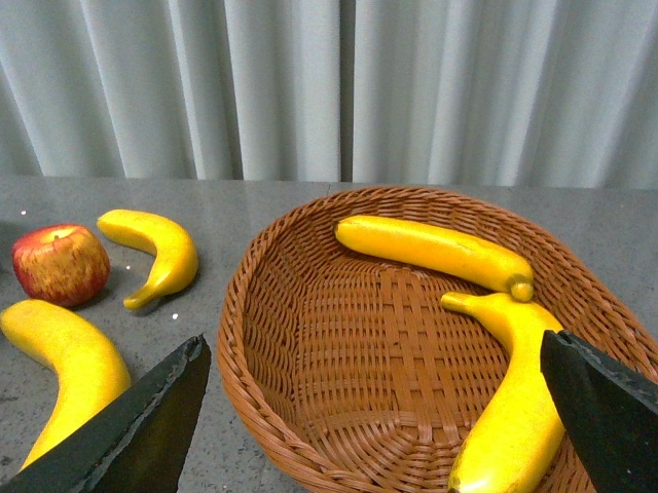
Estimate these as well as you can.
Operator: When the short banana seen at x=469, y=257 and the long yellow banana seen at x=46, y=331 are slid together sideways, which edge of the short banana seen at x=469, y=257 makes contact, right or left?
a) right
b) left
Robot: b) left
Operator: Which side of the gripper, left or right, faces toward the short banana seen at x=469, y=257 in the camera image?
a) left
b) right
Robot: b) right
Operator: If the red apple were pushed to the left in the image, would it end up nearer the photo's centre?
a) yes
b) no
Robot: b) no
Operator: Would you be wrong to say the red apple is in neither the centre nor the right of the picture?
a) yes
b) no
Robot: b) no
